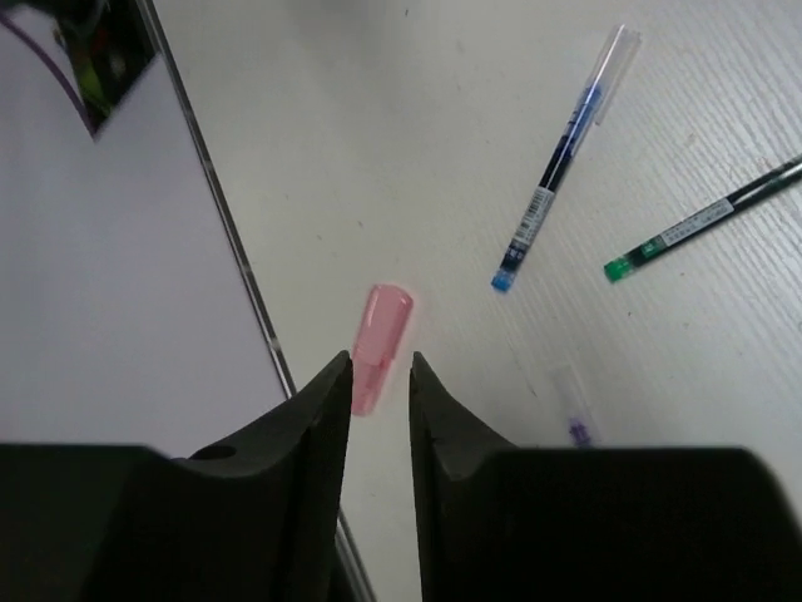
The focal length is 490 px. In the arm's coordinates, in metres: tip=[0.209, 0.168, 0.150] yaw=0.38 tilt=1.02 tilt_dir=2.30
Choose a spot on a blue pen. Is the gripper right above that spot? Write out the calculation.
Blue pen: pixel (622, 44)
Spot straight below the gripper: (512, 349)
Gap right in the picture ≈ 0.059 m
Gap up in the picture ≈ 0.153 m
Picture right, in the arm's axes = (cos(yaw), sin(yaw)) = (cos(0.38), sin(0.38)) = (0.929, 0.371)
Picture up, in the arm's axes = (-sin(yaw), cos(yaw)) = (-0.371, 0.929)
Move = gap right · picture right + gap up · picture up = 0.059 · (0.929, 0.371) + 0.153 · (-0.371, 0.929) = (-0.002, 0.164) m
New position = tip + move = (0.209, 0.168) + (-0.002, 0.164) = (0.207, 0.332) m
Length of the move = √((-0.002)² + 0.164²) = 0.164 m
Lined up (within 0.02 m)? 0.164 ≥ 0.02, so no
